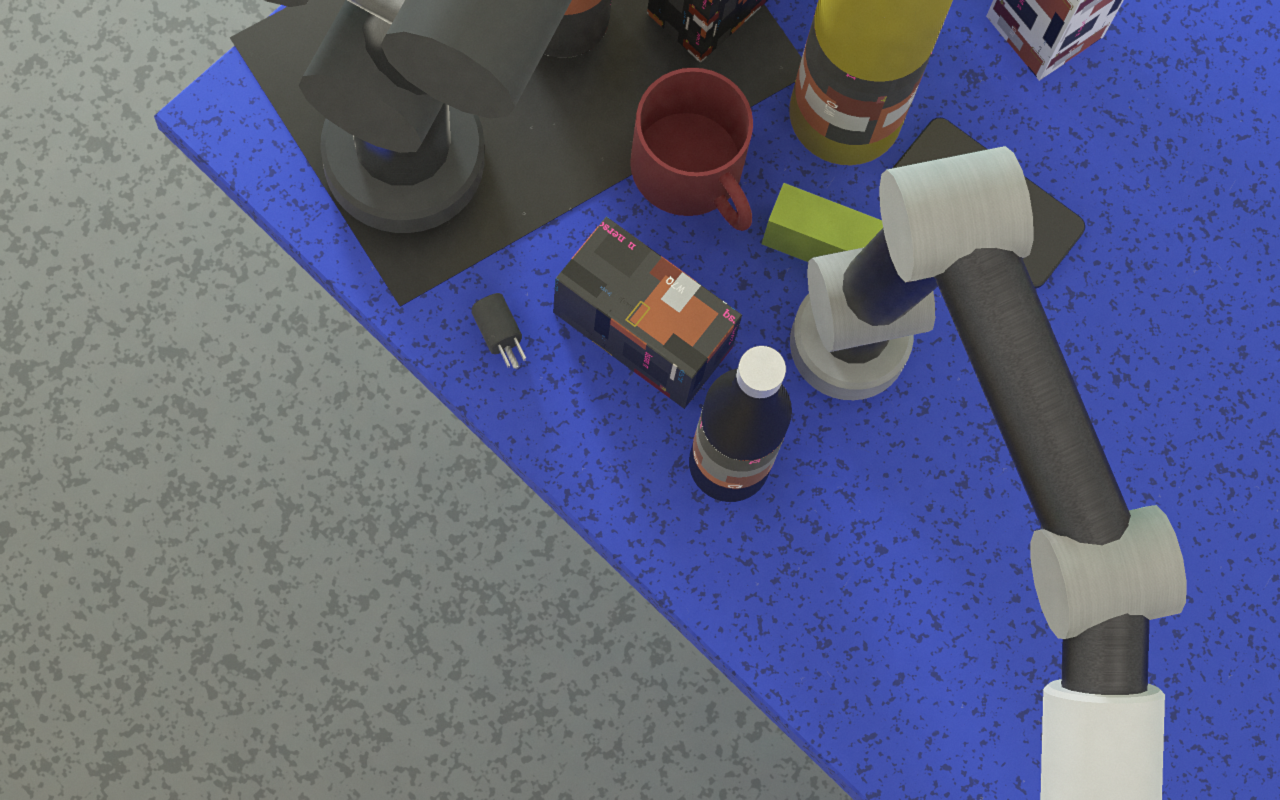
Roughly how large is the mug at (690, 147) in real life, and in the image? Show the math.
Actual span ≈ 11.0 cm
Opposite edges: (690, 215), (692, 68)
Span in pixels = √((692 − 690)² + (215 − 68)²) = 147 px
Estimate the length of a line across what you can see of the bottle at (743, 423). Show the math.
Actual span ≈ 5.7 cm
Opposite edges: (702, 410), (783, 436)
Span in pixels = √((783 − 702)² + (436 − 410)²) = 85 px
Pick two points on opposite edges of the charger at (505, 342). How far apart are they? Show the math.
Actual span ≈ 5.7 cm
Opposite edges: (484, 298), (518, 367)
Span in pixels = √((518 − 484)² + (367 − 298)²) = 77 px
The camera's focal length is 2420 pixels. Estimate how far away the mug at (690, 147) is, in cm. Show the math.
Distance = focal length × actual span / span in pixels = 2420 × 11.0 / 147 = 181.1 cm
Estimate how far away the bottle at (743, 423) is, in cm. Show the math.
Distance = focal length × actual span / span in pixels = 2420 × 5.7 / 85 = 162.3 cm
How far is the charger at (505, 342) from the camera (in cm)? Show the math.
Distance = focal length × actual span / span in pixels = 2420 × 5.7 / 77 = 179.1 cm
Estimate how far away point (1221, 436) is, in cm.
180.0
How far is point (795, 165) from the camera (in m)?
1.84
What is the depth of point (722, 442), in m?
1.63
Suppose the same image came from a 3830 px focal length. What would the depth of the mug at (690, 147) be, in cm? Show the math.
Distance = focal length × actual span / span in pixels = 3830 × 11.0 / 147 = 286.6 cm
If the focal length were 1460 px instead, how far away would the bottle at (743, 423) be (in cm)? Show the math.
Distance = focal length × actual span / span in pixels = 1460 × 5.7 / 85 = 97.9 cm
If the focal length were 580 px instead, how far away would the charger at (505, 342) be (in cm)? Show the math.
Distance = focal length × actual span / span in pixels = 580 × 5.7 / 77 = 42.9 cm
